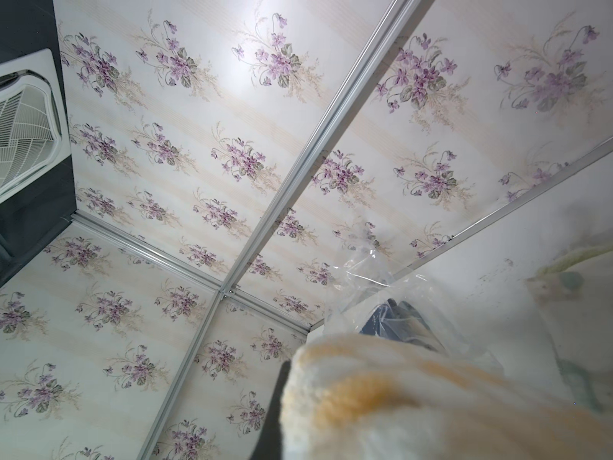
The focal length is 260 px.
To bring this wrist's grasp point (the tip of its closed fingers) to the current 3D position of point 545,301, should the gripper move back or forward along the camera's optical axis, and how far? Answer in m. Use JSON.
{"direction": "forward", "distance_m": 0.246}

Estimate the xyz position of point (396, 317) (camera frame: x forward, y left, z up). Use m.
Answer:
(0.551, -0.188, -0.171)

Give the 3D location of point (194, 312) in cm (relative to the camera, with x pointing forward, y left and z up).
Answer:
(91.6, 40.6, -27.7)

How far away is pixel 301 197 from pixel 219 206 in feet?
0.84

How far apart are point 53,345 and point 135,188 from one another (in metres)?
0.46

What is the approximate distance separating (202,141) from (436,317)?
2.101 feet

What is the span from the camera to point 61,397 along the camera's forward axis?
64.7 cm

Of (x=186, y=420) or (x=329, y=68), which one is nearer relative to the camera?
(x=329, y=68)

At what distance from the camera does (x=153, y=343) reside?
0.81m

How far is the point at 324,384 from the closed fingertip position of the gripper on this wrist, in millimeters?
19

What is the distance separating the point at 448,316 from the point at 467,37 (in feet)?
1.48

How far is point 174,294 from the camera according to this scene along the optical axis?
912 mm

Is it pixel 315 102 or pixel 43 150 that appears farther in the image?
pixel 43 150

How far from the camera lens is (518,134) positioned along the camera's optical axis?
475 mm

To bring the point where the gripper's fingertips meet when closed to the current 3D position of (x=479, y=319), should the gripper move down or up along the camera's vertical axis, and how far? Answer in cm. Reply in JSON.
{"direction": "down", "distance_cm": 9.7}

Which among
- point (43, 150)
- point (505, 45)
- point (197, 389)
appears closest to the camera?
point (505, 45)

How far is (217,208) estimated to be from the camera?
75.2cm

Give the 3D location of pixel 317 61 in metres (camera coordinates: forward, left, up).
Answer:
(0.461, -0.019, 0.281)

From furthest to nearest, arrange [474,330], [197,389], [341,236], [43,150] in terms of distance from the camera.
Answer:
[43,150]
[197,389]
[341,236]
[474,330]

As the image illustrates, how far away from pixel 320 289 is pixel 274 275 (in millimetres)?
167

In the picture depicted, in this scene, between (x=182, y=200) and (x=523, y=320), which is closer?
(x=523, y=320)

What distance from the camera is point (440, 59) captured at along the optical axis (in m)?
0.43

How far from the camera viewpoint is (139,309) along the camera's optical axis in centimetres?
83.3

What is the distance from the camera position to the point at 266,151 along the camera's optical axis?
600 mm

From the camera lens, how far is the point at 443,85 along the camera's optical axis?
449 millimetres

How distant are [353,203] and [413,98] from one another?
24.9cm

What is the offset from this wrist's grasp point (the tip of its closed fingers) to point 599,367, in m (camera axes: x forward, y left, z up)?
(0.190, -0.311, -0.085)
